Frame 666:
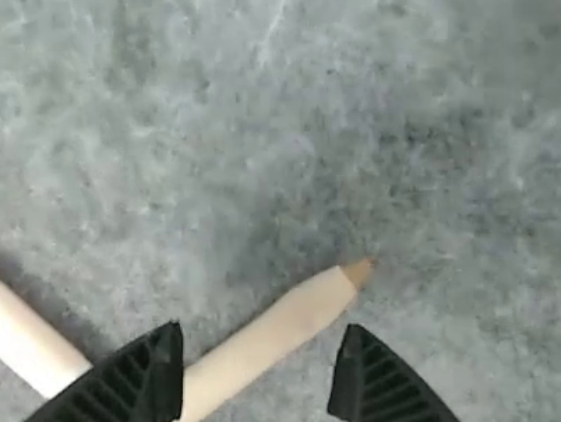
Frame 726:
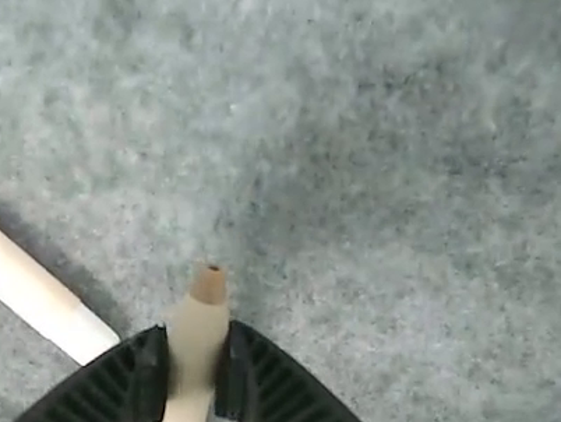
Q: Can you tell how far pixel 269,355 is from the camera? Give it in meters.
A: approx. 0.121 meters
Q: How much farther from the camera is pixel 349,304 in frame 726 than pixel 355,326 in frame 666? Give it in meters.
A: 0.026 meters
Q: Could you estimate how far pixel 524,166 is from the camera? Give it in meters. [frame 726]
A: approx. 0.148 meters
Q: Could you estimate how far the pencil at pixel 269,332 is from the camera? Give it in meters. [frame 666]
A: approx. 0.143 meters
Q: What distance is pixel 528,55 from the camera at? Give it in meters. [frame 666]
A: approx. 0.140 meters
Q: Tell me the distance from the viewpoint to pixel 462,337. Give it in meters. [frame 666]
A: approx. 0.147 meters
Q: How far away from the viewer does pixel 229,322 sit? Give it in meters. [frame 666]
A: approx. 0.147 meters
